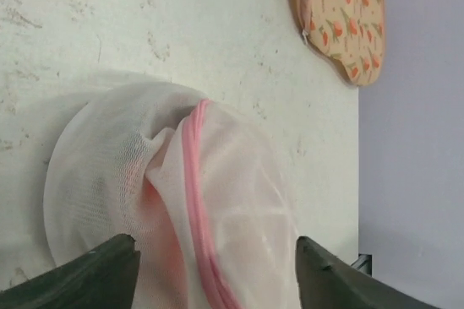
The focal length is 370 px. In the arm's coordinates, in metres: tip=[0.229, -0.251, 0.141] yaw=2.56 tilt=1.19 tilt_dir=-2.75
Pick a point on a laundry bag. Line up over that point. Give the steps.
Laundry bag: pixel (164, 175)
Spot straight below the gripper: (197, 240)
Gap right in the image ~ -0.004 m
Gap up in the image ~ 0.027 m
Image right, in the arm's axes = (cos(yaw), sin(yaw)) = (cos(2.56), sin(2.56)) = (-0.836, 0.549)
Image up, in the arm's axes = (-sin(yaw), cos(yaw)) = (-0.549, -0.836)
Move = gap right * image right + gap up * image up = -0.004 * (-0.836, 0.549) + 0.027 * (-0.549, -0.836) = (-0.011, -0.025) m
New position = tip + move = (0.229, -0.251) + (-0.011, -0.025) = (0.218, -0.276) m
Distance to move = sqrt((-0.011)**2 + (-0.025)**2) = 0.027 m
Lined up before moving (within 0.02 m)? 0.027 >= 0.02, so no
